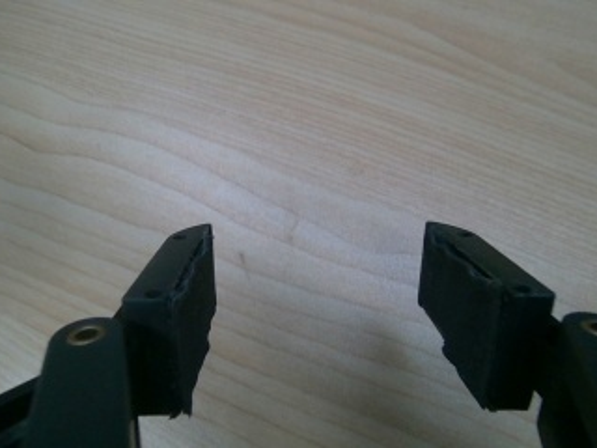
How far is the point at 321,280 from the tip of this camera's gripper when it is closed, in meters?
0.023

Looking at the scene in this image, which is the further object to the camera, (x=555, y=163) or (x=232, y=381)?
(x=555, y=163)

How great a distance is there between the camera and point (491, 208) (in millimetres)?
144

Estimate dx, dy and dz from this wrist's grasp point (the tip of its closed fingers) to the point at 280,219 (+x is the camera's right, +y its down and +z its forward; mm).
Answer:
(-11, -8, 30)

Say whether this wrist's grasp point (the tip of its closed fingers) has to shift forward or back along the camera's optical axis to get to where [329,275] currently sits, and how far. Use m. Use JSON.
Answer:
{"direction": "forward", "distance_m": 0.021}

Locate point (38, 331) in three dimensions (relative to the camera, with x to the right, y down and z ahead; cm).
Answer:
(-8.2, 3.4, 12.4)

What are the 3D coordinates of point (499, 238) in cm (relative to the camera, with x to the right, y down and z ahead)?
(6.8, 0.5, 14.0)

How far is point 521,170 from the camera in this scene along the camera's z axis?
15.2 cm

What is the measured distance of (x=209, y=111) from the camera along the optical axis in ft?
0.540

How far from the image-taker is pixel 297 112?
0.164 m

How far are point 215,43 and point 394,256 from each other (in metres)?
0.125

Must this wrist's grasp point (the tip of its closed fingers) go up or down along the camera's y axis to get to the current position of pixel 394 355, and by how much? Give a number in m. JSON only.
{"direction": "down", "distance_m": 0.033}

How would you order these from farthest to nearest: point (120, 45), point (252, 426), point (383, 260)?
point (120, 45), point (383, 260), point (252, 426)

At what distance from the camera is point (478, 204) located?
145 millimetres

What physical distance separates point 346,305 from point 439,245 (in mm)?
47

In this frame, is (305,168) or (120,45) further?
(120,45)

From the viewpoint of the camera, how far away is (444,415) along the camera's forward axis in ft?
0.378

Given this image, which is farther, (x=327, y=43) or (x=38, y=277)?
(x=327, y=43)

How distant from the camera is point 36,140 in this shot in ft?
0.520

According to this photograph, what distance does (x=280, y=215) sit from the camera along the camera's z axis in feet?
0.468

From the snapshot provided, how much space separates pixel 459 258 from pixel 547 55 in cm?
14.5

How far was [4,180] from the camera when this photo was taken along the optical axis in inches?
5.92

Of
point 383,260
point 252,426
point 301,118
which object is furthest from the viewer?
point 301,118

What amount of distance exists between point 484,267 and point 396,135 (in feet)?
0.303

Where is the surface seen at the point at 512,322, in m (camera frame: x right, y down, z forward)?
(0.036, 0.017, 0.070)

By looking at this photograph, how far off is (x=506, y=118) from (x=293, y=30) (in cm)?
9.9

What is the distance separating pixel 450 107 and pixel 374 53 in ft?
0.138
